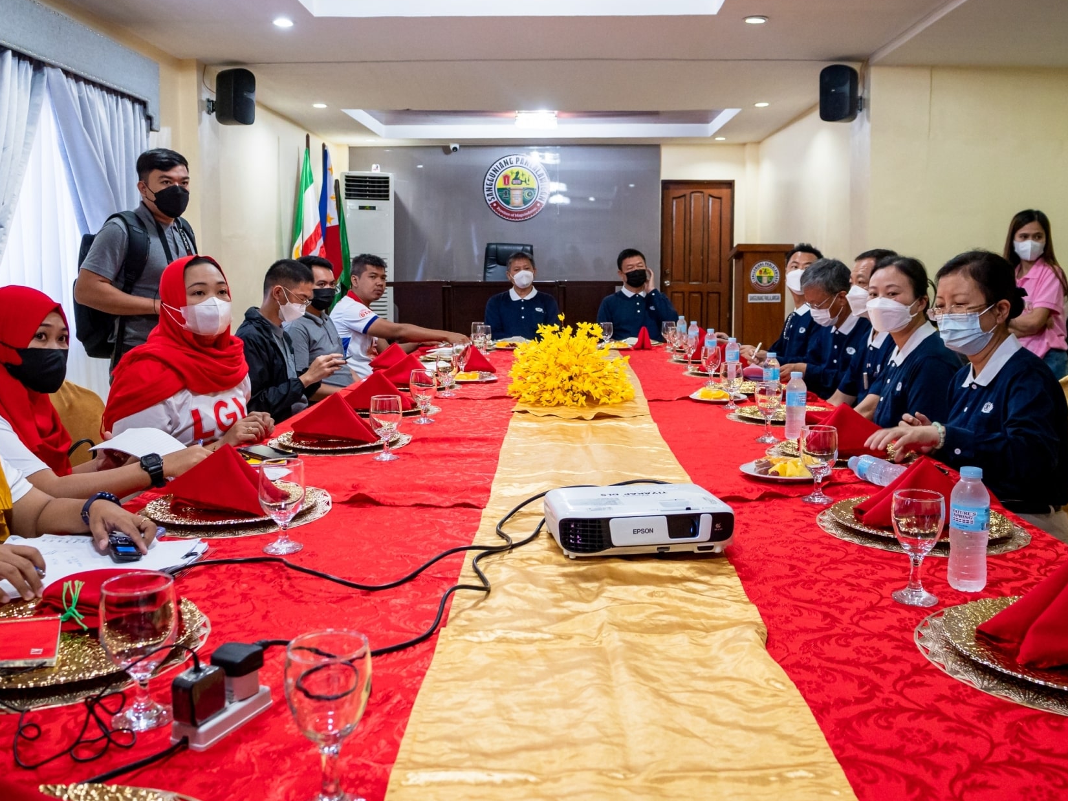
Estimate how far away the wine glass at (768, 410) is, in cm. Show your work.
Opposite edges: (767, 380), (767, 444)
True size ≈ 18.4 cm
Apparent size = 444 - 380 = 64 px
Focal length ≈ 840 px
Distance = focal length * true size / apparent size = 840 * 18.4 / 64 = 241.5 cm
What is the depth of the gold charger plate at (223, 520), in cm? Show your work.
Opposite edges: (141, 514), (331, 503)
True size ≈ 34.0 cm
Apparent size = sqrt((331 - 141)^2 + (514 - 503)^2) = 190 px
Distance = focal length * true size / apparent size = 840 * 34.0 / 190 = 150.3 cm
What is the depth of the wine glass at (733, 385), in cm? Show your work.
Opposite edges: (730, 360), (733, 413)
True size ≈ 19.0 cm
Apparent size = sqrt((733 - 730)^2 + (413 - 360)^2) = 53 px
Distance = focal length * true size / apparent size = 840 * 19.0 / 53 = 301.1 cm
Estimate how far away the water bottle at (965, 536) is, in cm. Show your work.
Opposite edges: (971, 466), (966, 592)
True size ≈ 18.5 cm
Apparent size = sqrt((971 - 966)^2 + (592 - 466)^2) = 126 px
Distance = focal length * true size / apparent size = 840 * 18.5 / 126 = 123.3 cm
